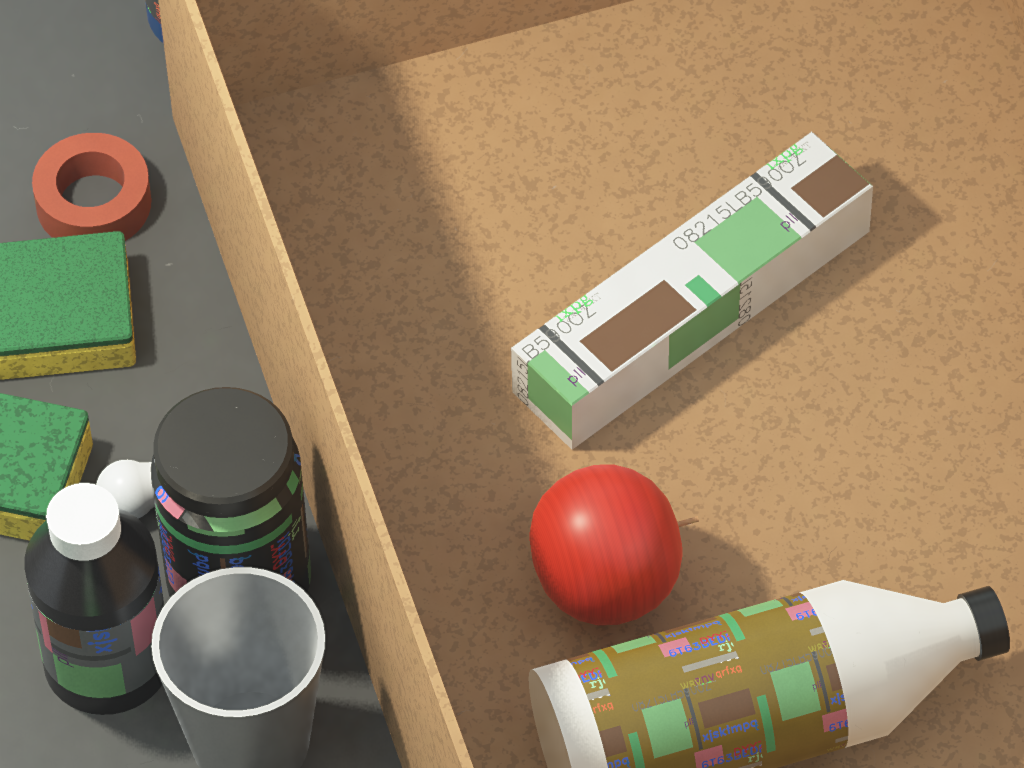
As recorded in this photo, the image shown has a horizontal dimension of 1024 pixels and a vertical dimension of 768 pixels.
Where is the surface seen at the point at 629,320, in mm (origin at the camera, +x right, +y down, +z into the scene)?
(53, -28, 2119)

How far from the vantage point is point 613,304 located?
6.969 ft

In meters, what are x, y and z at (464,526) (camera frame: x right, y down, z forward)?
(-0.021, 0.063, 2.105)

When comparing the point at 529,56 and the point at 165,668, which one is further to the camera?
the point at 529,56

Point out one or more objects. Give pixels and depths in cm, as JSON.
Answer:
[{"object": "jar", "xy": [229, 488], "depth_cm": 198.7}, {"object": "cup", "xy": [241, 667], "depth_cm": 204.4}]

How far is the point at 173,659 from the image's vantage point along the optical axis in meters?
2.002

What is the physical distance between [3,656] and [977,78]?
1.778 feet

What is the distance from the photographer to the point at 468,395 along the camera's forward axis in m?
2.143

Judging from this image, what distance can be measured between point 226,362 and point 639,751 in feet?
1.008

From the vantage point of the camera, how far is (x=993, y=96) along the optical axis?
2.232 m

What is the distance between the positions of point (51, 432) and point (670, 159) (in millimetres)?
326

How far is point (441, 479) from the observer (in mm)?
2118

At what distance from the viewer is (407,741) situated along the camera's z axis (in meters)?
1.997

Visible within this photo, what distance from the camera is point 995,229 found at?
2.190 metres

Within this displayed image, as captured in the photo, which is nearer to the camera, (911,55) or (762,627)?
(762,627)

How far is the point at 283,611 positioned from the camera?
6.585 feet

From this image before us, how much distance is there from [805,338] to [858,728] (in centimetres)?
23.0
